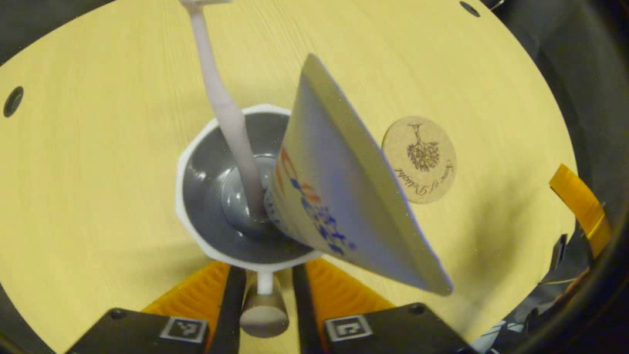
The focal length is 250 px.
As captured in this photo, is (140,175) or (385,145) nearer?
(140,175)

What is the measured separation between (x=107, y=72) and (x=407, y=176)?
35.2 cm

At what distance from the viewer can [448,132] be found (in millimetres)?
240

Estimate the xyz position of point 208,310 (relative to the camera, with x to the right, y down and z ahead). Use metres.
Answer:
(-0.040, 0.068, 0.084)

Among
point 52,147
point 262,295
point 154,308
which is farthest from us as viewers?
point 52,147

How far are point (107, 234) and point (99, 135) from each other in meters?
0.12

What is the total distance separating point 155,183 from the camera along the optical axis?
0.18 metres

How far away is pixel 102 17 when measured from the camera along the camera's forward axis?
189mm

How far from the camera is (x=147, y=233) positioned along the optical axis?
0.17 m

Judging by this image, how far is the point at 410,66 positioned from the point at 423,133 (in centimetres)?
9.5

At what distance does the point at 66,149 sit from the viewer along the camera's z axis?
0.525 feet

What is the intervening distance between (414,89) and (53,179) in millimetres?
421

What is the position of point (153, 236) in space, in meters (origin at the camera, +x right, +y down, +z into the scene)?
(-0.132, 0.064, 0.172)

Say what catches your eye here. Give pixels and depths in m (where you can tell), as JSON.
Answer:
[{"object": "coaster", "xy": [418, 158], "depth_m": 0.228}, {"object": "cup", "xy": [228, 191]}, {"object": "counter", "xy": [90, 175], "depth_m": 0.164}]

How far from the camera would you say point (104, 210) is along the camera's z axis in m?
0.16

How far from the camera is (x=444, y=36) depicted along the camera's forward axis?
27.8 centimetres

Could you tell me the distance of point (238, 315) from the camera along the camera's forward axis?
9.2cm

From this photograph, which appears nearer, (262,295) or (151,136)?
(262,295)
